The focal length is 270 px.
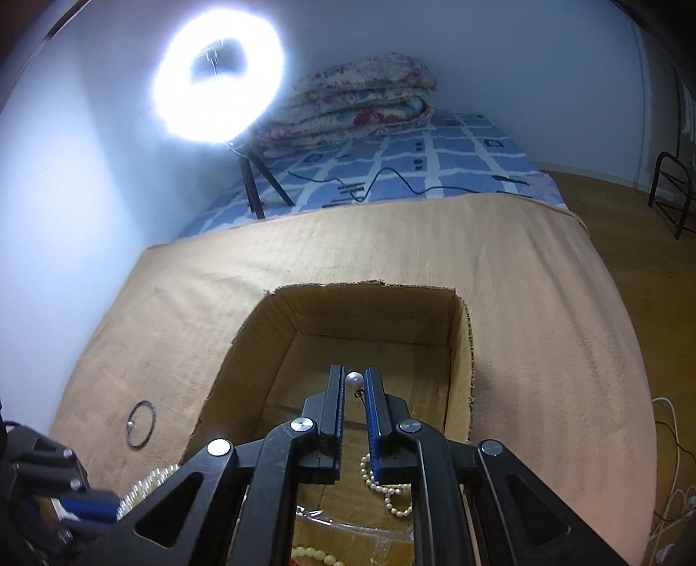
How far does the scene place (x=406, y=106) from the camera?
736mm

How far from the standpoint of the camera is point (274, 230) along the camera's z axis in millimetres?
452

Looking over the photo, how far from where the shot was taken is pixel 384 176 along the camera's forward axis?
547 mm

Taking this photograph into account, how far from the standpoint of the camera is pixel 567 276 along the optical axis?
0.232m

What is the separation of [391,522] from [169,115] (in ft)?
2.266

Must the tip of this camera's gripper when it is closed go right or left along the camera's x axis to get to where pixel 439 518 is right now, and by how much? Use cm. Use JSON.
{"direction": "right", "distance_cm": 1.9}

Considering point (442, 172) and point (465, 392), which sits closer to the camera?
point (465, 392)

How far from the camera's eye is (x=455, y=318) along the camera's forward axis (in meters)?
0.192

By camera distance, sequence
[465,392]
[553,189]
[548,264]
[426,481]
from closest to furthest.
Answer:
[426,481]
[465,392]
[548,264]
[553,189]

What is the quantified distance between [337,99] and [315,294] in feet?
2.937

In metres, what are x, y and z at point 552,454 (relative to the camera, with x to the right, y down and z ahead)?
(0.152, 0.113, 0.133)

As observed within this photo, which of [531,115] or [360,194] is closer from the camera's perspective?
[360,194]

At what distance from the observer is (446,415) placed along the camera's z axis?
0.580 ft

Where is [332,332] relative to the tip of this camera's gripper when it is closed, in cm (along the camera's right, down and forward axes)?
(-1.7, -0.8, 12.5)

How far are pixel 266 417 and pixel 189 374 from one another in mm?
138

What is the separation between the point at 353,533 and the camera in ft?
0.436

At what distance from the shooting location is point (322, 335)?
0.854ft

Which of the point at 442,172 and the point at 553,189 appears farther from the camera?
the point at 442,172

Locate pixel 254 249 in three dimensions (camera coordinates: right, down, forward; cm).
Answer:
(-16.0, -9.0, 42.8)

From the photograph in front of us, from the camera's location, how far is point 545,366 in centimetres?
18.1

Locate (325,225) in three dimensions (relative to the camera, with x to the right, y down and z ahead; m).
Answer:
(-0.038, -0.123, 0.414)

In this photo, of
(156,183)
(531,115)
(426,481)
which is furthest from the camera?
(531,115)

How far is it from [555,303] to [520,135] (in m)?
1.377

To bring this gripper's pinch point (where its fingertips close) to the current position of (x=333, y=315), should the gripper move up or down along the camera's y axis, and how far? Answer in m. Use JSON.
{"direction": "up", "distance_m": 0.026}

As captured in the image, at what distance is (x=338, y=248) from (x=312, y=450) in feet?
1.036

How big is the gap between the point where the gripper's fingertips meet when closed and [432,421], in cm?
9.2

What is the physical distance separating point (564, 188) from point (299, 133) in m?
1.281
